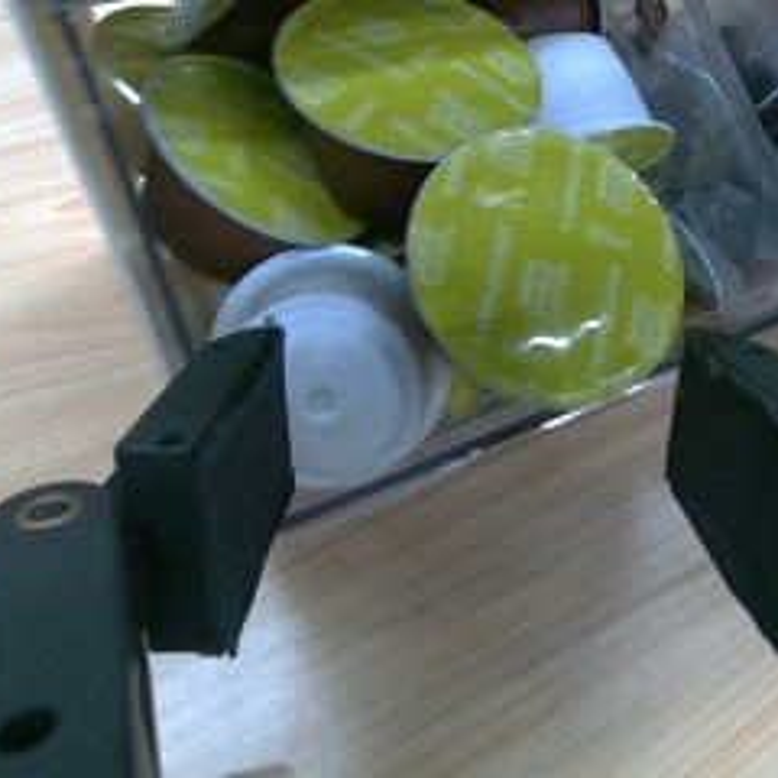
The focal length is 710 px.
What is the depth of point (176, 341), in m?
0.11
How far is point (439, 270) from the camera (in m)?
0.12
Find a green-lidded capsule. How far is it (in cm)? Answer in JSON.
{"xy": [542, 270], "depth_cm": 12.4}
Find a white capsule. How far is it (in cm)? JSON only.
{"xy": [341, 380], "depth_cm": 12.1}
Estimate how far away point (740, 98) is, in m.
0.18
